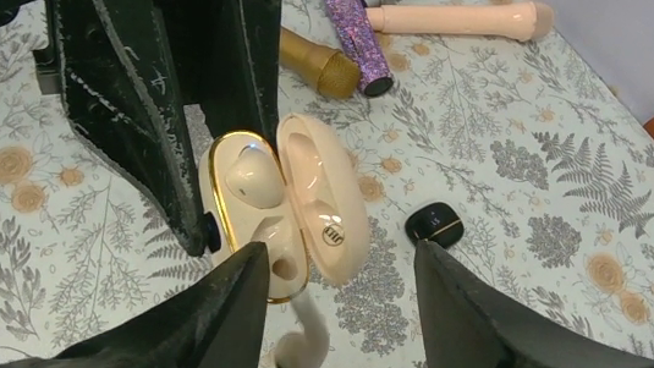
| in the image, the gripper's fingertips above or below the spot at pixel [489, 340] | above |
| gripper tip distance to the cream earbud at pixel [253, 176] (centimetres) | 3.3 |
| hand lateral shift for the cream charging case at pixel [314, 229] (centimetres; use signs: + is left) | +0.8 |
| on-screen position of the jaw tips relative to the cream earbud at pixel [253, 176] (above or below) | below |
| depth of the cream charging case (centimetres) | 15.5 |
